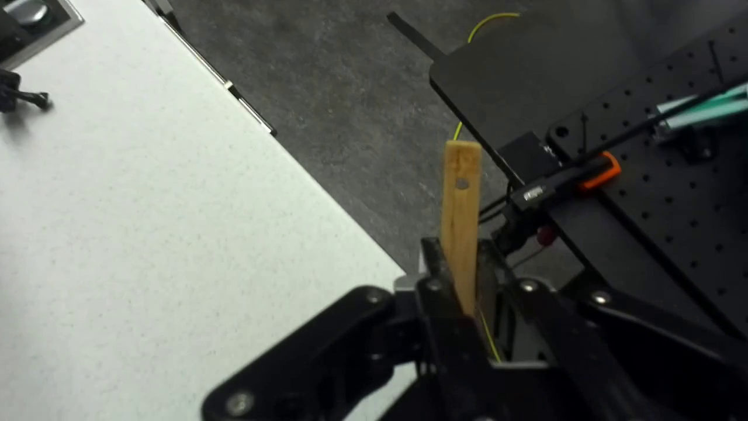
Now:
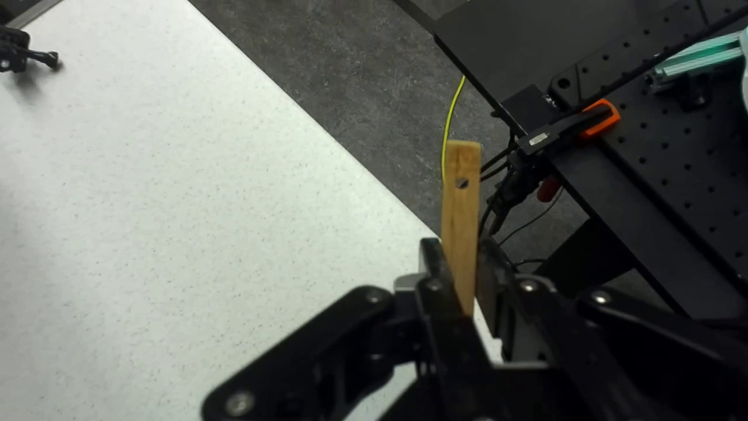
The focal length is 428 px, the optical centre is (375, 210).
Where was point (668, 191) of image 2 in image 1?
[673, 250]
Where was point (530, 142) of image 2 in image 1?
[525, 197]
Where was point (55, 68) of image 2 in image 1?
[44, 108]
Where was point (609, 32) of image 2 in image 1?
[609, 78]
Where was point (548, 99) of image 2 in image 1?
[546, 148]
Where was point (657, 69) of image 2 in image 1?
[661, 120]
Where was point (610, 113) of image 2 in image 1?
[610, 165]
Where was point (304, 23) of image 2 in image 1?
[311, 51]
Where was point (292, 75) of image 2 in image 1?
[297, 102]
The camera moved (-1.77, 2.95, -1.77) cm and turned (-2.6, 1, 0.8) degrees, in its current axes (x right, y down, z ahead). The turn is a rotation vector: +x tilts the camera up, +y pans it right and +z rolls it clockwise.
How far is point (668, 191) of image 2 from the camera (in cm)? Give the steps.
Match in image 1: (673, 250)
Lens distortion: small
Without the rotation = (673, 250) rotated by (2.6, -1, -0.8) degrees = (662, 226)
Shift in y = 226 − 191 = 35 px
Pixels from centre = 226 − 210 = 16 px
Depth = (focal length × move down − pixels from centre × move ahead) ÷ shift = (428 × 2.95 − 16 × (-1.77)) ÷ 35 = (1262.6 − (-28.32)) ÷ 35 = 1290.92 ÷ 35 = 36.9 cm
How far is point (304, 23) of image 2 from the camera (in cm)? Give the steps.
Match in image 1: (311, 51)
Lens distortion: small
Without the rotation = (311, 51) rotated by (2.6, -1, -0.8) degrees = (300, 29)
Shift in y = 29 − 23 = 6 px, too small to triangulate
Depth by eye ≈ 171.6 cm
